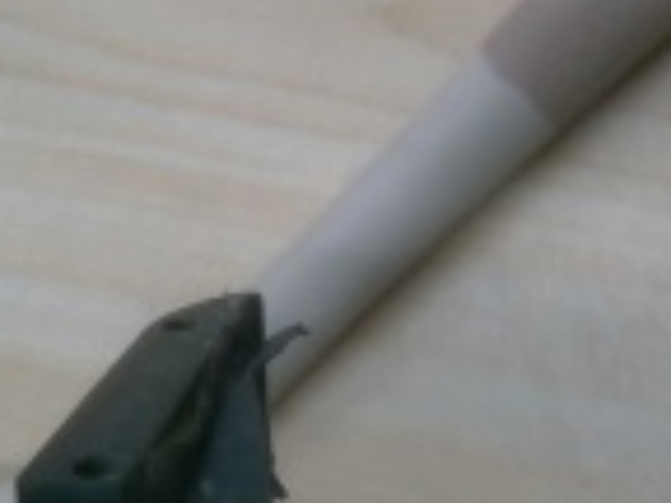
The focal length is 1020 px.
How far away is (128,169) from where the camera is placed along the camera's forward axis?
168mm

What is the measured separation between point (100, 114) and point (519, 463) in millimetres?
90

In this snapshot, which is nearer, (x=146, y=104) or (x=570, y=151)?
(x=570, y=151)

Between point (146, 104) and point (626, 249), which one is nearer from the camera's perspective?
point (626, 249)

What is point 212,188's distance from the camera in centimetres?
16.2

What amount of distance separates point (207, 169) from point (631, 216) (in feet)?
0.217

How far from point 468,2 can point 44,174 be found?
0.074m

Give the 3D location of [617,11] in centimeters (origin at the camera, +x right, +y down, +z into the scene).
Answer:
(4.0, -3.4, 14.2)

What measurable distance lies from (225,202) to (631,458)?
0.073 metres

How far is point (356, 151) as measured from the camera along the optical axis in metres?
0.157

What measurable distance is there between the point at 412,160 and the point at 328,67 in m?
0.027

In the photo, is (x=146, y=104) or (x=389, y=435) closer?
(x=389, y=435)

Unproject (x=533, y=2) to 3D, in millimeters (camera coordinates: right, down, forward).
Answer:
(29, -36, 147)

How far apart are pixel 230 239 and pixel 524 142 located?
0.153 feet

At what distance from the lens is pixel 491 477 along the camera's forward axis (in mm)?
133

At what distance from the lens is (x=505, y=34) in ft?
0.484

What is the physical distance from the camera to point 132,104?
17.2 cm

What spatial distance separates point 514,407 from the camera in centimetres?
13.5

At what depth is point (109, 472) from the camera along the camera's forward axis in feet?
0.228

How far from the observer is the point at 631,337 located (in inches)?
5.27

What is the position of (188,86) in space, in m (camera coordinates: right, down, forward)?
(-0.023, -0.027, 0.170)
